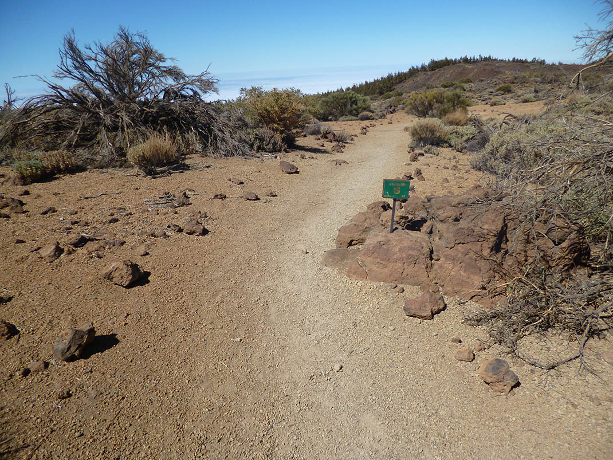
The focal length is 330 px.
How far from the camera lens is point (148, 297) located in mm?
4051

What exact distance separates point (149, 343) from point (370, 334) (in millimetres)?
2360

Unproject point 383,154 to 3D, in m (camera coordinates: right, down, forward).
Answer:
(3.05, -2.99, 13.17)

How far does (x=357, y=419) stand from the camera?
2814 mm

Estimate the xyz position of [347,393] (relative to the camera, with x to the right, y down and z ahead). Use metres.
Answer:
(0.38, 1.50, 3.06)

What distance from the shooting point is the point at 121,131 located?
32.1 feet

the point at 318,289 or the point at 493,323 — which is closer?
the point at 493,323

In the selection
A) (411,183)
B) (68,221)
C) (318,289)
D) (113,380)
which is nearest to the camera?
(113,380)

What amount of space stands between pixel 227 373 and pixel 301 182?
6853 mm

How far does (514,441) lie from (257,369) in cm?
221

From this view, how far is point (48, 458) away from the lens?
2.23 m

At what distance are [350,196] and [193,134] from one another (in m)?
6.01

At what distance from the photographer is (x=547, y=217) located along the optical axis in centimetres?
386

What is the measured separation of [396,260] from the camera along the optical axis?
4.50 m

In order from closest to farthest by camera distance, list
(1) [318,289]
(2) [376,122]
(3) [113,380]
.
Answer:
(3) [113,380]
(1) [318,289]
(2) [376,122]

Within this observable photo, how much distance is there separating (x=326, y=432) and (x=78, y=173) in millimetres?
8606

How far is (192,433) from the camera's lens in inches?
103

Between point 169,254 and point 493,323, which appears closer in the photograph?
point 493,323

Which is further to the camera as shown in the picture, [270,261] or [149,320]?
[270,261]

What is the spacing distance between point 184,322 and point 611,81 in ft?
17.9

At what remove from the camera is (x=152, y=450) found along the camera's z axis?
2438 mm

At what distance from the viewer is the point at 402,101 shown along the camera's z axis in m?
33.6

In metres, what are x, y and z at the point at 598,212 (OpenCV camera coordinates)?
(3.41, -0.21, 3.88)
